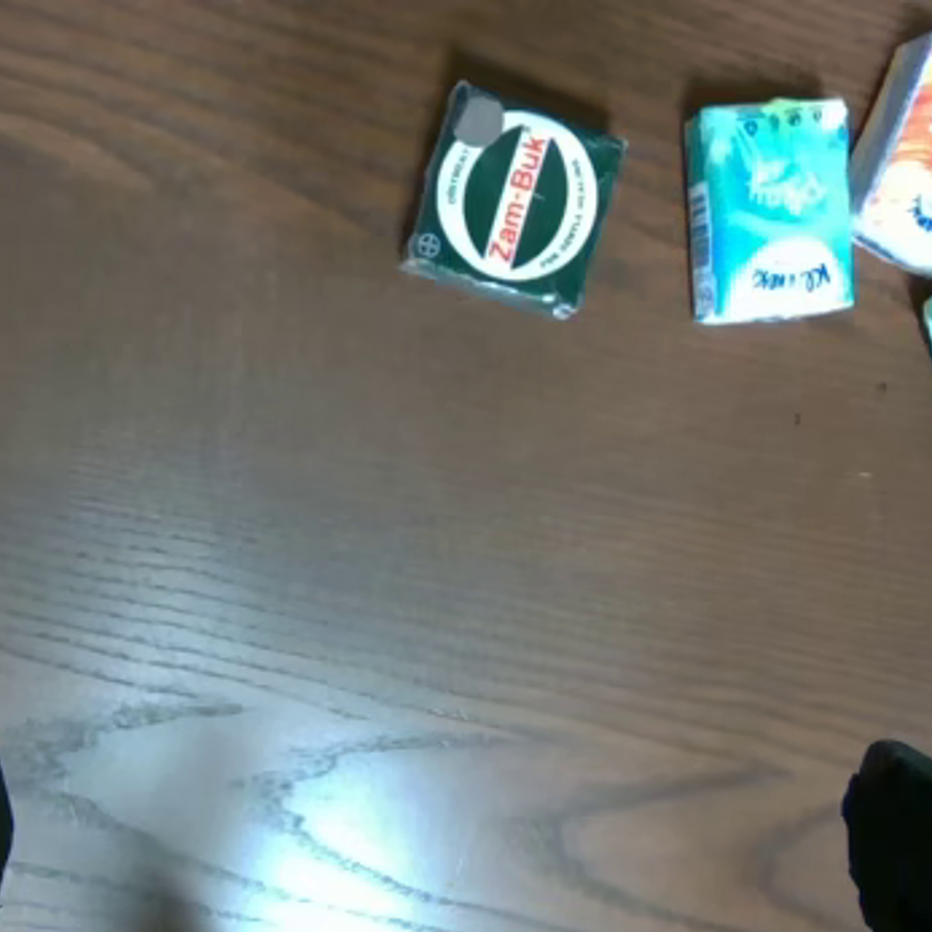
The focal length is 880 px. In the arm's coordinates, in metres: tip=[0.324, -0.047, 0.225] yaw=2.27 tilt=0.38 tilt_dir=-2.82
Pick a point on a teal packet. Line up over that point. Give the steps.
Teal packet: pixel (769, 149)
Where the gripper would land: (325, 510)
Offset right in the image ≈ 0.151 m
Offset up in the image ≈ 0.130 m
Image right, in the arm's axes = (cos(yaw), sin(yaw)) = (cos(2.27), sin(2.27)) = (-0.644, 0.765)
Image up, in the arm's axes = (-sin(yaw), cos(yaw)) = (-0.765, -0.644)
Move = offset right * image right + offset up * image up = 0.151 * (-0.644, 0.765) + 0.130 * (-0.765, -0.644) = (-0.197, 0.032) m
Target = tip + move = (0.324, -0.047) + (-0.197, 0.032) = (0.127, -0.015) m
Distance to move = sqrt((-0.197)^2 + 0.032^2) = 0.200 m
Lined up already (within 0.02 m)? 0.200 >= 0.02, so no
